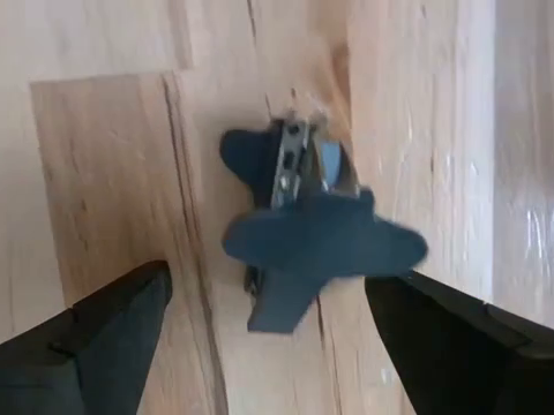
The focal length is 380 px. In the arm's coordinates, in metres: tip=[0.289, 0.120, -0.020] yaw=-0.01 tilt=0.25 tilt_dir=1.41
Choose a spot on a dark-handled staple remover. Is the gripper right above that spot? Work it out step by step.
Dark-handled staple remover: pixel (316, 231)
Going straight down, the gripper lands at: (273, 270)
Gap right in the picture ≈ 0.002 m
Gap up in the picture ≈ 0.019 m
Picture right, in the arm's axes = (cos(yaw), sin(yaw)) = (cos(-0.01), sin(-0.01)) = (1.000, -0.010)
Picture up, in the arm's axes = (-sin(yaw), cos(yaw)) = (0.010, 1.000)
Move = gap right * picture right + gap up * picture up = 0.002 * (1.000, -0.010) + 0.019 * (0.010, 1.000) = (0.002, 0.019) m
Goal = tip + move = (0.289, 0.120) + (0.002, 0.019) = (0.291, 0.139) m
Distance to move = sqrt(0.002^2 + 0.019^2) = 0.019 m
Lined up (within 0.02 m)? 0.019 < 0.02, so yes
